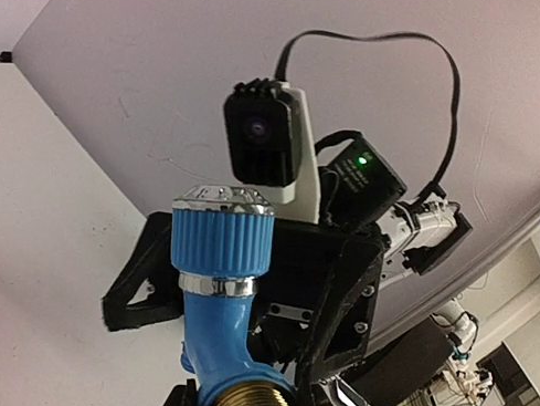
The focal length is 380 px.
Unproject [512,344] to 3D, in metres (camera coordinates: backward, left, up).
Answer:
(-4.217, -3.382, -1.927)

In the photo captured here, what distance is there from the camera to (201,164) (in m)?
0.730

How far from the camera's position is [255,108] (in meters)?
0.184

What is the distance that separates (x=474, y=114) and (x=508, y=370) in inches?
197.91

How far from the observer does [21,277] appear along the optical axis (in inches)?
15.22

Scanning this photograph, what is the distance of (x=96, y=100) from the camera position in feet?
2.292

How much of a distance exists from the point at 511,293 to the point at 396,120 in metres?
5.103

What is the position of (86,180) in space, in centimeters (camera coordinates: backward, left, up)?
(-63.8, 33.8, 4.2)

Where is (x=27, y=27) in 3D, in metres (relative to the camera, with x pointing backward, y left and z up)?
(-0.641, 0.526, 0.388)

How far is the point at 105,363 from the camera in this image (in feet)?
1.359

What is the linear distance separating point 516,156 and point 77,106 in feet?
3.078

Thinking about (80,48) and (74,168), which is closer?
(74,168)

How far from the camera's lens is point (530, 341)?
13.263 ft

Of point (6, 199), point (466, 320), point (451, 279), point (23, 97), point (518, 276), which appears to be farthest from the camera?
point (518, 276)

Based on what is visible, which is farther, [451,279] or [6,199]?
[451,279]

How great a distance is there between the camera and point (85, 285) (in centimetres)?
47.6

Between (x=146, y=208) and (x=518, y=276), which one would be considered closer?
(x=146, y=208)

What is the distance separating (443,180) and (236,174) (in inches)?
24.70

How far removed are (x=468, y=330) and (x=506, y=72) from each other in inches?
66.82

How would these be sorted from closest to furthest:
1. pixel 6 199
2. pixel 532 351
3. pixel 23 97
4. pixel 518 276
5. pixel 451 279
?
1. pixel 6 199
2. pixel 23 97
3. pixel 451 279
4. pixel 532 351
5. pixel 518 276

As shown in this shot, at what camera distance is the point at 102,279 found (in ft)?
1.685

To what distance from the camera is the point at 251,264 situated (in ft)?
0.400

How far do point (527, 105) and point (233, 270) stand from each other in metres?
0.809
